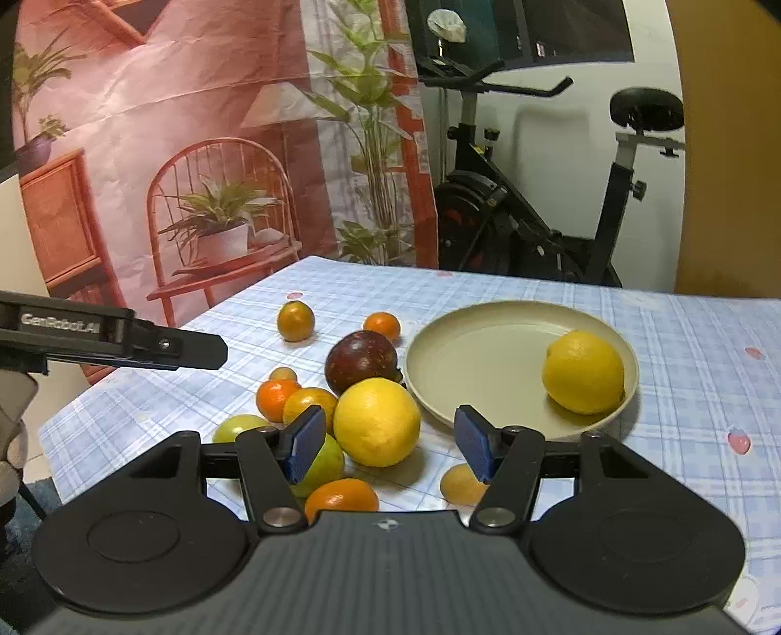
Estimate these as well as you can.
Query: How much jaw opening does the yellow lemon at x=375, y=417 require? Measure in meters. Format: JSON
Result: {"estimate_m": 0.056}
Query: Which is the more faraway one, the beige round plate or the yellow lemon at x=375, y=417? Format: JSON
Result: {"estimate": "beige round plate"}
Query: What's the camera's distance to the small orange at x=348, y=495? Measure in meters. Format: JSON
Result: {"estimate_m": 0.177}
